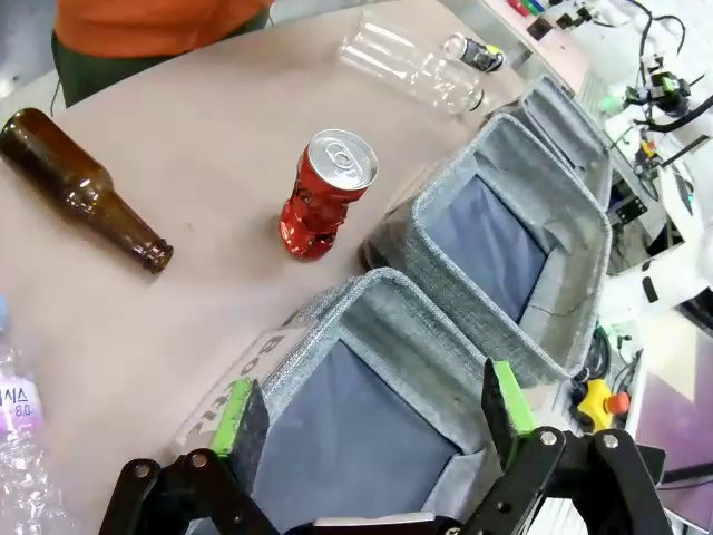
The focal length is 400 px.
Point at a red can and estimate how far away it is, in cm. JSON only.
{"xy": [325, 193], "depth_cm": 27.3}
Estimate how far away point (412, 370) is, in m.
0.353
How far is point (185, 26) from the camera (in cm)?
39.0
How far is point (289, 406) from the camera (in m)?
0.305
